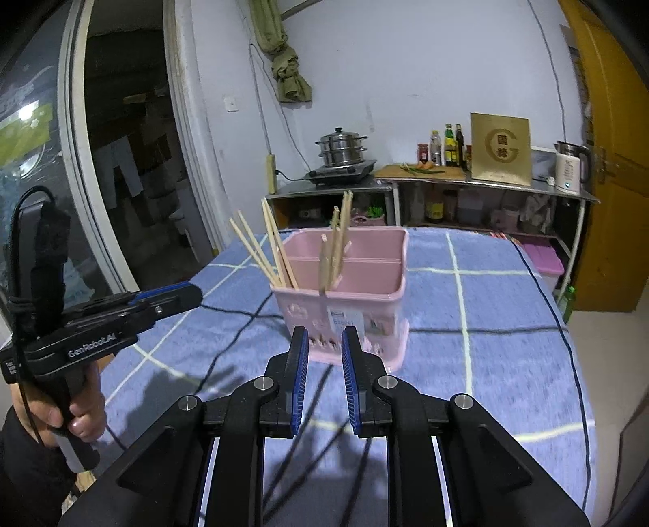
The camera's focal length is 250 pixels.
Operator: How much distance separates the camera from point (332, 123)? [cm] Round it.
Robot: 148 centimetres
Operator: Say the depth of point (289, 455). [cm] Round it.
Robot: 20 centimetres
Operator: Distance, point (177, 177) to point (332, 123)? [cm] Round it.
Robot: 211 centimetres
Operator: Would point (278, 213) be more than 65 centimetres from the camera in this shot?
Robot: yep
